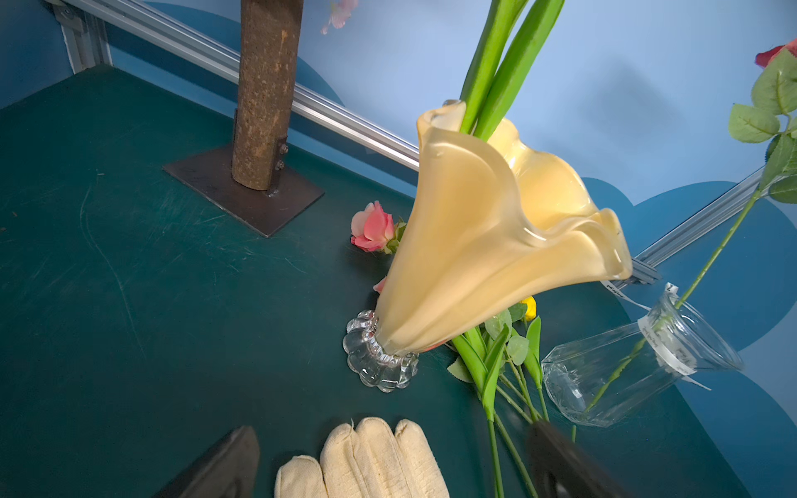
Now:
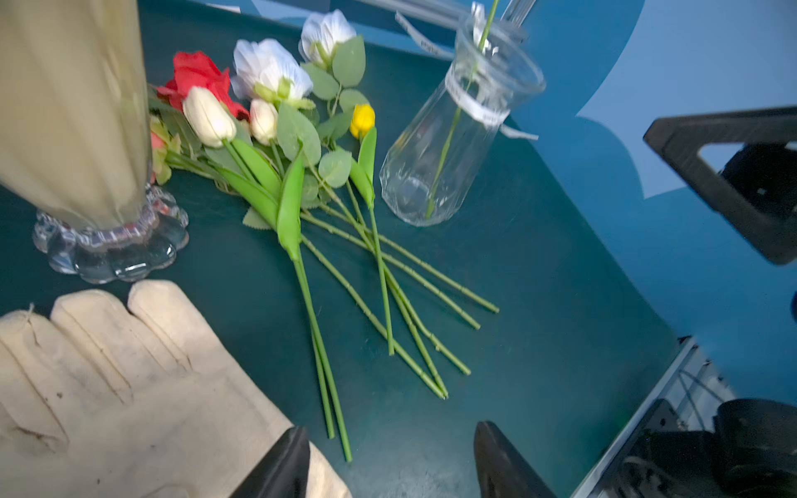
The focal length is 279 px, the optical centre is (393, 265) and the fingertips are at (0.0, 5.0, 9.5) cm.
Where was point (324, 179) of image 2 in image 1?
[511, 357]
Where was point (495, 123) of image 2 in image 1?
[685, 374]
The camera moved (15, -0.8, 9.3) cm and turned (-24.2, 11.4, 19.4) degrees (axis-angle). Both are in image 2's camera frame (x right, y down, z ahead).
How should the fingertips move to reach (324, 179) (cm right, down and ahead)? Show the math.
Same point in image 1: (511, 357)
Lens distortion: small
Corrected for the turn = (511, 357) rotated by (24.2, -11.4, -19.4) degrees = (451, 204)
Shift in x = 451 - 324 = 127 px
Pixels from centre = 451 - 393 = 58 px
Depth = (focal length * move right - pixels from centre * move ahead) / shift = (279 * 15 - 58 * 9.3) / 127 = (4185 - 539.4) / 127 = 3645.6 / 127 = 28.7 cm
Right of the camera ~ -7.2 cm
Down from the camera ~ -8.3 cm
From the fingertips = (right, down, depth) - fingertips = (-7.2, -8.3, 28.7) - (0.0, 5.0, 9.5) = (-7.2, -13.3, 19.2) cm
Between the fingers? no
